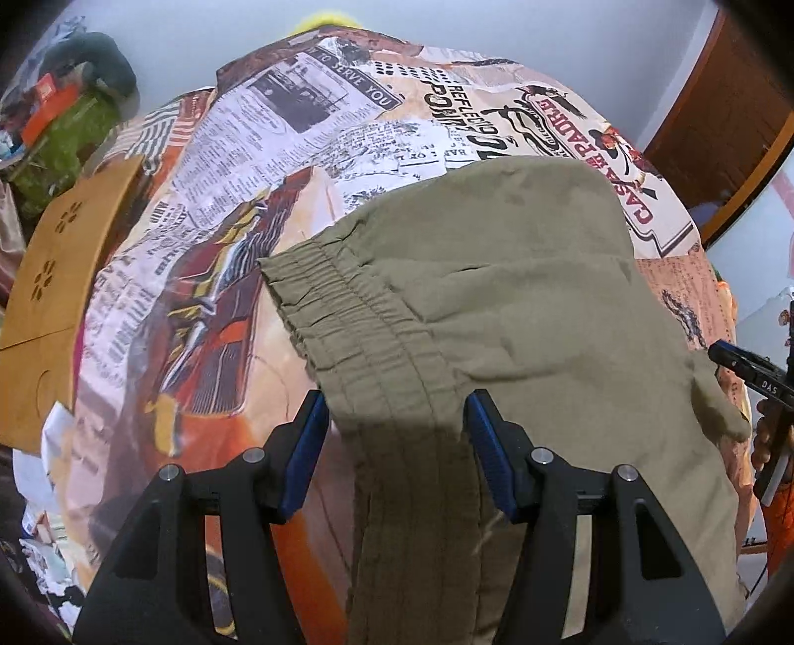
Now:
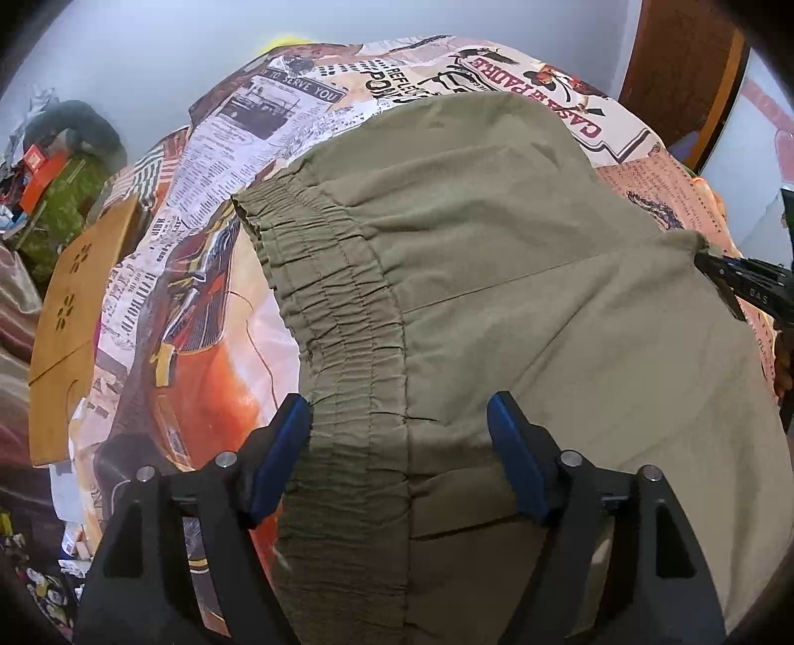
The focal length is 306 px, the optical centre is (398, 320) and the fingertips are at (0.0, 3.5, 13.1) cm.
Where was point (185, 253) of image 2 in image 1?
[191, 269]
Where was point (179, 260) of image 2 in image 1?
[184, 279]
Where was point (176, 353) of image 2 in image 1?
[181, 413]
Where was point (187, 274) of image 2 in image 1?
[192, 299]
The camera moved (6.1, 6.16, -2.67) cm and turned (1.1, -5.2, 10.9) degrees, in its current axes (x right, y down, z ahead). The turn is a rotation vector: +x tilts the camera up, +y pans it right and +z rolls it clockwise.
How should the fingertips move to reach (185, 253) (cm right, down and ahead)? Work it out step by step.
Same point in image 1: (191, 269)
Lens distortion: too large to triangulate
Depth: about 25.1 cm
Right of the camera: about -21.8 cm
Down from the camera: about -6.8 cm
Offset = (right, down, depth) - fingertips = (-21.8, -6.8, 25.1) - (0.0, 3.5, 13.1) = (-21.8, -10.3, 12.0) cm
Would closing now pinch that exact spot? no
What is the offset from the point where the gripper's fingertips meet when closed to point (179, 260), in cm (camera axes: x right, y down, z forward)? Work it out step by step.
Same point in image 1: (184, 279)
Lens distortion: too large to triangulate
Depth: about 24.4 cm
Right of the camera: about -21.9 cm
Down from the camera: about -5.9 cm
Offset = (right, down, depth) - fingertips = (-21.9, -5.9, 24.4) - (0.0, 3.5, 13.1) = (-21.9, -9.4, 11.3) cm
Would closing now pinch that exact spot? no
